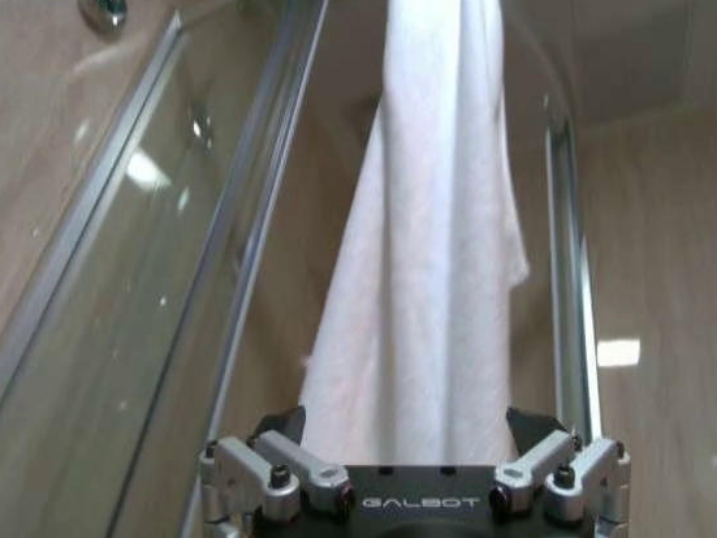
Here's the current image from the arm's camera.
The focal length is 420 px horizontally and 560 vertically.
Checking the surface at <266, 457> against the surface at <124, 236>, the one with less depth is the surface at <266, 457>.
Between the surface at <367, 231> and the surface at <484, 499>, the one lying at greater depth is the surface at <367, 231>.
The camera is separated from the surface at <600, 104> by 135.0 centimetres.
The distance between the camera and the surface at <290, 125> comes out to 71.2 centimetres.
